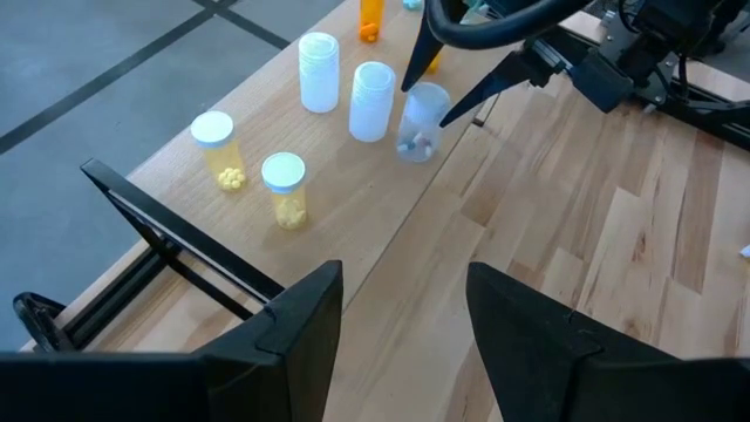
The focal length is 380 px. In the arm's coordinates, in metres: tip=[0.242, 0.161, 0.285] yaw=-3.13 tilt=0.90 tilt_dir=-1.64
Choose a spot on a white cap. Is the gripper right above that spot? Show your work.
White cap: at (283, 170)
Where the gripper would land: (358, 395)
Error right in the picture ≈ -0.059 m
Error up in the picture ≈ 0.105 m
Picture right, in the arm's axes = (cos(yaw), sin(yaw)) = (cos(-3.13), sin(-3.13)) = (-1.000, -0.012)
Picture up, in the arm's axes = (-sin(yaw), cos(yaw)) = (0.012, -1.000)
Move = error right × picture right + error up × picture up = -0.059 × (-1.000, -0.012) + 0.105 × (0.012, -1.000) = (0.060, -0.104) m
Goal = tip + move = (0.242, 0.161) + (0.060, -0.104) = (0.302, 0.057) m
Distance to move = √(0.060² + (-0.104)²) = 0.120 m
Lined up (within 0.02 m)? 0.120 ≥ 0.02, so no
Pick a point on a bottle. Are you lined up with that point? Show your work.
Bottle: at (212, 128)
Where the gripper would land: (358, 395)
Error right in the picture ≈ -0.108 m
Error up in the picture ≈ 0.135 m
Picture right, in the arm's axes = (cos(yaw), sin(yaw)) = (cos(-3.13), sin(-3.13)) = (-1.000, -0.012)
Picture up, in the arm's axes = (-sin(yaw), cos(yaw)) = (0.012, -1.000)
Move = error right × picture right + error up × picture up = -0.108 × (-1.000, -0.012) + 0.135 × (0.012, -1.000) = (0.110, -0.134) m
Goal = tip + move = (0.242, 0.161) + (0.110, -0.134) = (0.352, 0.027) m
Distance to move = √(0.110² + (-0.134)²) = 0.173 m
Lined up (within 0.02 m)? 0.173 ≥ 0.02, so no
